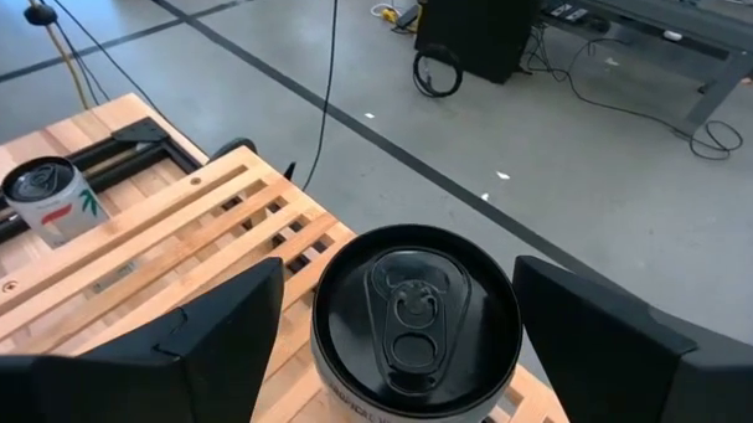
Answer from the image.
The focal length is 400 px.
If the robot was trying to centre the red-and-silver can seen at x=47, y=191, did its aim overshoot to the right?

yes

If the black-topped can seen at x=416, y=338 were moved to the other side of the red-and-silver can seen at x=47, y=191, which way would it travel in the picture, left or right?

left

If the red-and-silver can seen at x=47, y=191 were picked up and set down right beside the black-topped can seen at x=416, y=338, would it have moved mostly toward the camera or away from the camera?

toward the camera

